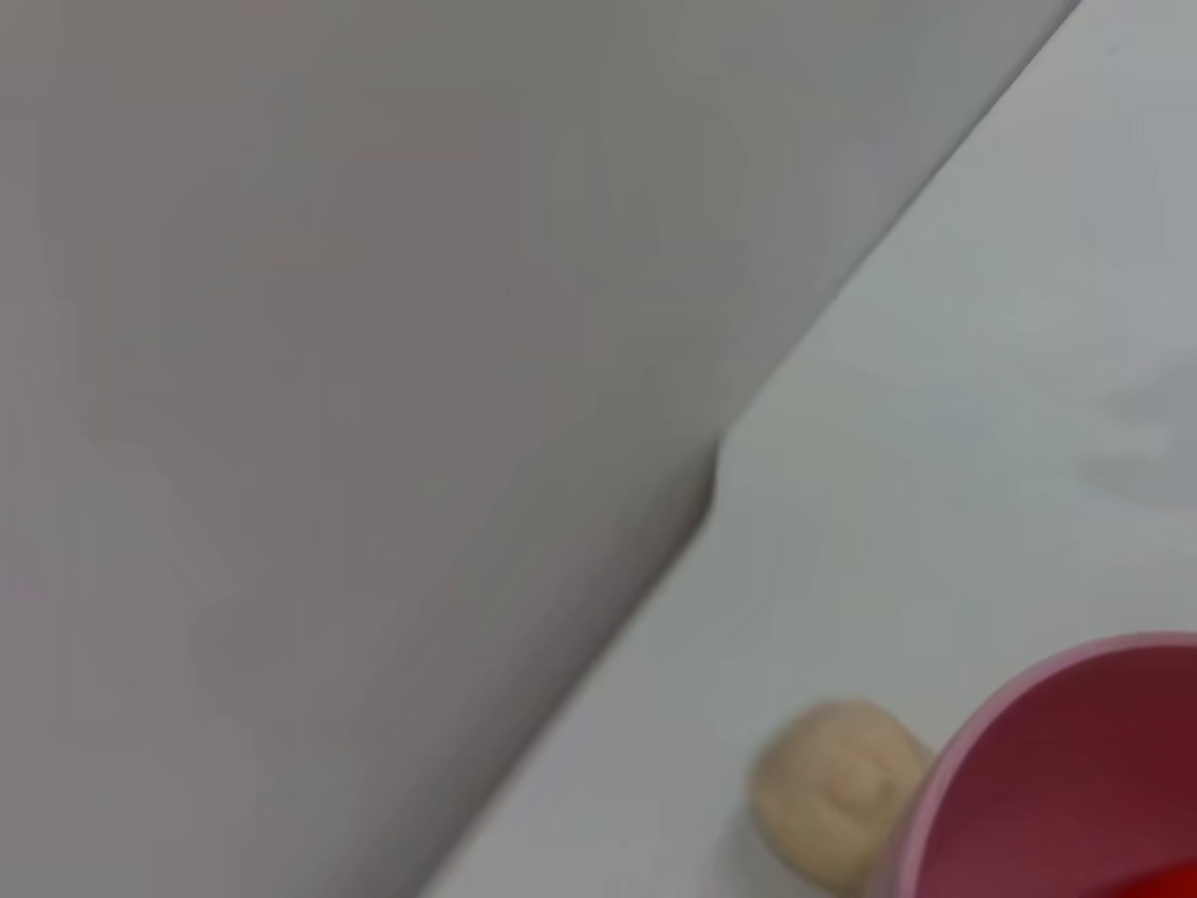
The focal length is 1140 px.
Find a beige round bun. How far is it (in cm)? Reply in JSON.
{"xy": [836, 782], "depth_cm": 34.7}
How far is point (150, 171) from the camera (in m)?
0.300
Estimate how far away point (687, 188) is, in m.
0.454
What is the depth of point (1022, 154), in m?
0.573
